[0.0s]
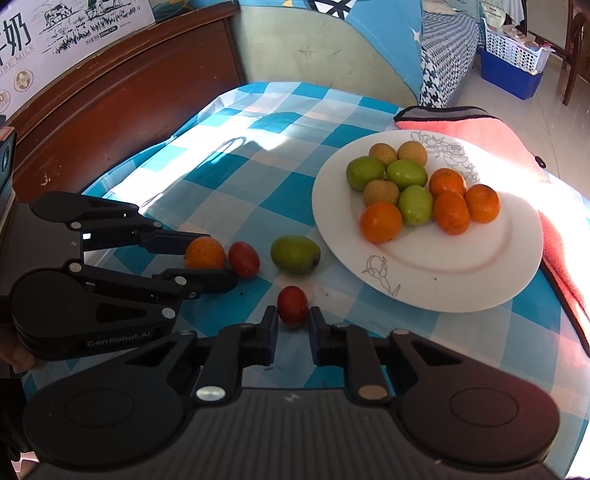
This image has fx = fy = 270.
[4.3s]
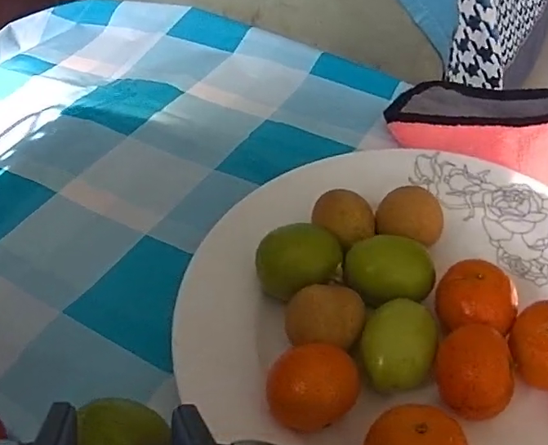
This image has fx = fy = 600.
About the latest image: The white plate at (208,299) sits 9.0in from the camera.
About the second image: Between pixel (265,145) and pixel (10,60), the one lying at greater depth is pixel (10,60).
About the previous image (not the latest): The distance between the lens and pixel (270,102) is 15.1in.
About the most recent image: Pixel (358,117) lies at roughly 14.0in from the camera.
